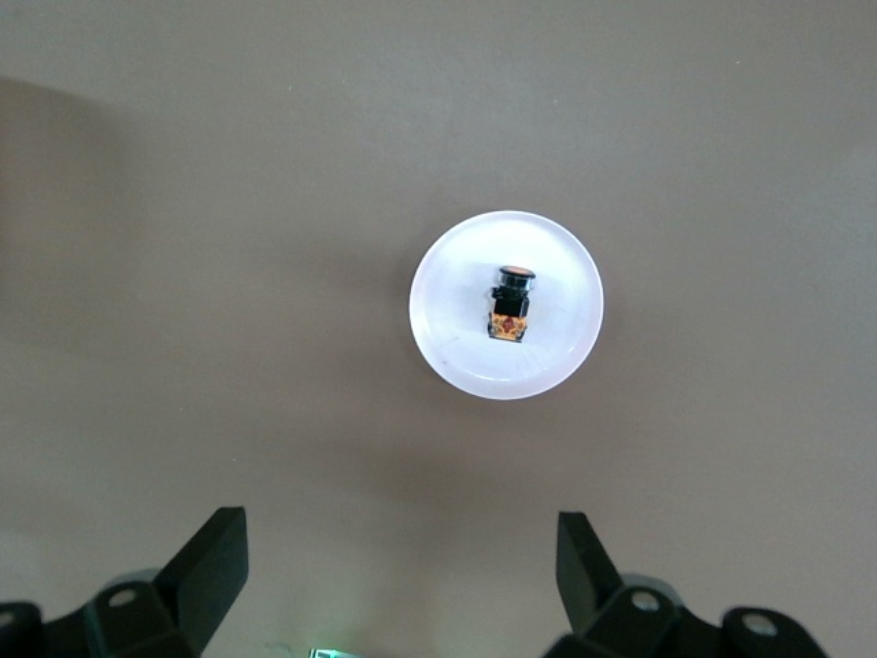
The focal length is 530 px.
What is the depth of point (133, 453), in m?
0.587
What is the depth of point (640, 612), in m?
0.101
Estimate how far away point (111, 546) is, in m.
0.621
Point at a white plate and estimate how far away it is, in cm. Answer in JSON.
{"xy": [458, 273], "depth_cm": 51.3}
